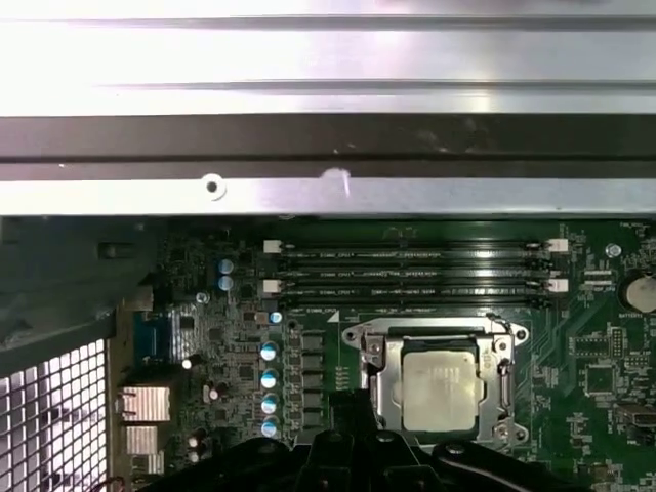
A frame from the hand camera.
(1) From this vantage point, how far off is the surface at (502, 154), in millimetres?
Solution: The surface at (502, 154) sits about 74 millimetres away.
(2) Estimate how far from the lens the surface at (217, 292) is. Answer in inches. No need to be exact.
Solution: The depth is 9 inches.
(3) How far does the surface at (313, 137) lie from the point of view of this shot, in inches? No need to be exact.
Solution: I'd estimate 3 inches.
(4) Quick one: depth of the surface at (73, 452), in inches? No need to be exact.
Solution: It's 6 inches away.
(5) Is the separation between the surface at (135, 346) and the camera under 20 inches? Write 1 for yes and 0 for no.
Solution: 1
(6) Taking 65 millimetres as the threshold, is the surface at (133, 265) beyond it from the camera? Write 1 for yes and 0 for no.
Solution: 1
